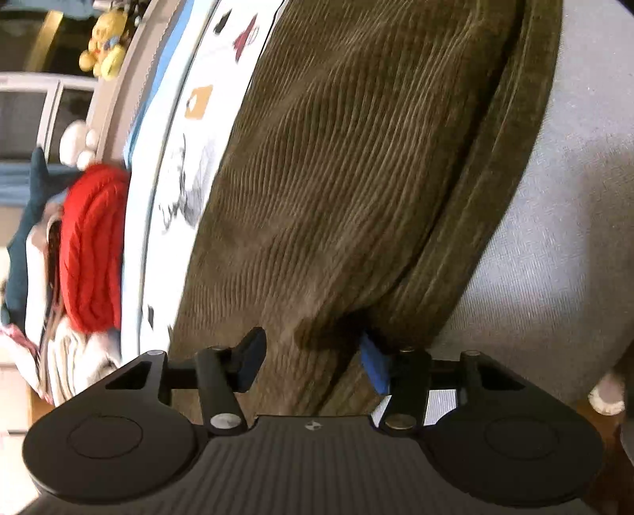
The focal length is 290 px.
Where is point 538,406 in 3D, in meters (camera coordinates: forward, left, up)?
(0.051, -0.055, -0.035)

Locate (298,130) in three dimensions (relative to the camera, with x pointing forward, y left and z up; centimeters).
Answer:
(18.6, 1.1, 9.2)

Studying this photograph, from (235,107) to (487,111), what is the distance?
28.4 cm

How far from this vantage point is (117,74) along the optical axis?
33.92 inches

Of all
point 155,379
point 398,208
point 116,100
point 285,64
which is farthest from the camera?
point 116,100

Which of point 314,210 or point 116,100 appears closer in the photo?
point 314,210

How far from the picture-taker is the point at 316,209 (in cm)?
17.7

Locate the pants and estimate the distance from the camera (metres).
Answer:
(337,159), 0.168 metres

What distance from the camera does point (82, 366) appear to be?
856 mm

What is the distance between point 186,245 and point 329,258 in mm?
299

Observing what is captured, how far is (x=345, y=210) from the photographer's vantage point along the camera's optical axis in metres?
0.161

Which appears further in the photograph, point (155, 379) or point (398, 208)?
point (398, 208)

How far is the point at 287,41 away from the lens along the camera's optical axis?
20.9cm

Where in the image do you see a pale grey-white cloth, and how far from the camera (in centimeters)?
[555, 218], 9.2 centimeters

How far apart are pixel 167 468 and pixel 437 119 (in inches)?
6.34

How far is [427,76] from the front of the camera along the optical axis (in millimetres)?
124

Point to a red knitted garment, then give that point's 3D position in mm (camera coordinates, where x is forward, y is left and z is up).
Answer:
[95, 246], at (749, 691, 62)

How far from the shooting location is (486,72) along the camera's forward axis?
106mm

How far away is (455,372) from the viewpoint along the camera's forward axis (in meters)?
0.083

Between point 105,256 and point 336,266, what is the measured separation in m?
0.937
